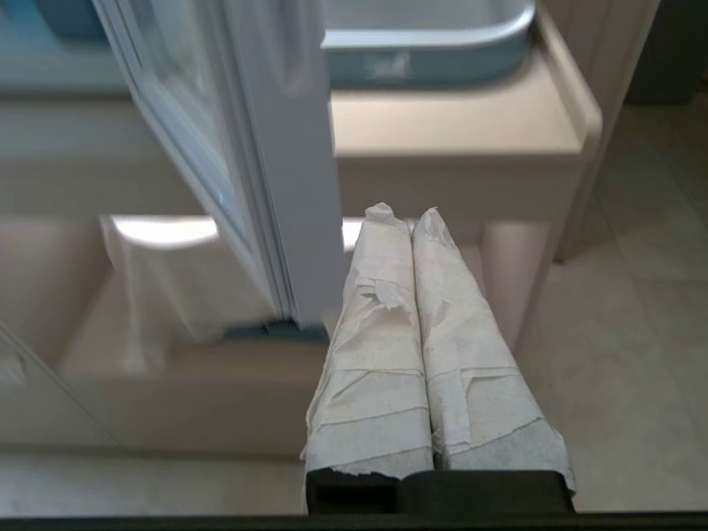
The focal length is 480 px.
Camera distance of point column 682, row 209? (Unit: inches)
~64.9 inches
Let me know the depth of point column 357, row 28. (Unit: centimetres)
~70.0 centimetres
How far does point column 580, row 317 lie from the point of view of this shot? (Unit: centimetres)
~140.2 centimetres
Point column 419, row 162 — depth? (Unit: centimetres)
~50.3 centimetres
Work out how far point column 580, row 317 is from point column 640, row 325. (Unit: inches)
~6.7 inches
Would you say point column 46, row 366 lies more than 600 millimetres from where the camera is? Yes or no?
yes
